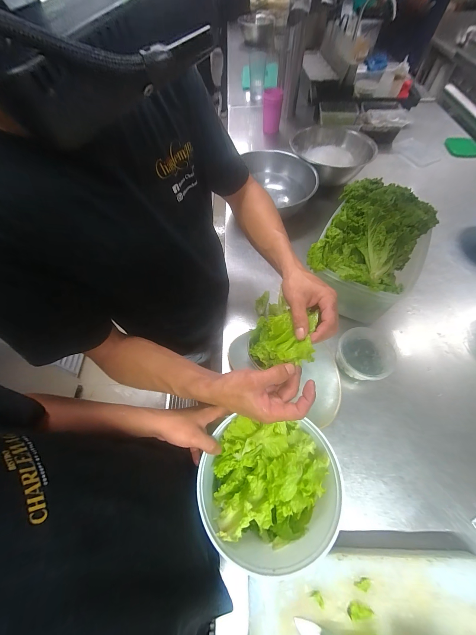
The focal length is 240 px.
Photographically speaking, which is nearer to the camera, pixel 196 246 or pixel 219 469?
pixel 219 469

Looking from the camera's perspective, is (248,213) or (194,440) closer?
(194,440)

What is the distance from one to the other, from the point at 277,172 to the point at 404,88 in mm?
862

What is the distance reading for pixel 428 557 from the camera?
1.210ft

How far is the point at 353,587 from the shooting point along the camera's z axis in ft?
1.16

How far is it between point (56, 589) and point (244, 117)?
67.68 inches

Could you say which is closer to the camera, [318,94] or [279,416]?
[279,416]

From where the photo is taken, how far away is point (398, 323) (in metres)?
0.63

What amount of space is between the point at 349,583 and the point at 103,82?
1.935 ft

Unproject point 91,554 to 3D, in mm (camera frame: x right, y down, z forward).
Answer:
(-110, 178, 182)

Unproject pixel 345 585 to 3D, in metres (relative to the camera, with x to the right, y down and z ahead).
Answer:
(0.158, 0.394, 0.356)

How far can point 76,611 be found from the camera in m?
0.15

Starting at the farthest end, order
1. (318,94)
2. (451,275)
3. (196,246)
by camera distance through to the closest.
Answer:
(318,94), (451,275), (196,246)

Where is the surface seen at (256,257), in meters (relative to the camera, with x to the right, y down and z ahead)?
(0.058, -0.192, 0.774)

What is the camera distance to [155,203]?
1.220 feet

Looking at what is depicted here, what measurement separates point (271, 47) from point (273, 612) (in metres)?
2.66

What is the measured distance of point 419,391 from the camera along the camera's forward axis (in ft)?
1.78

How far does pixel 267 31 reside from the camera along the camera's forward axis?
1689mm

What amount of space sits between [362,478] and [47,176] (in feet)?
2.22

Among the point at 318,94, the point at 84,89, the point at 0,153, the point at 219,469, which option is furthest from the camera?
the point at 318,94

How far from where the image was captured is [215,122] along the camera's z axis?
0.41 meters

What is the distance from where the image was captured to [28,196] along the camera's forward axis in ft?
0.90

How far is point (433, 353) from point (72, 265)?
769mm
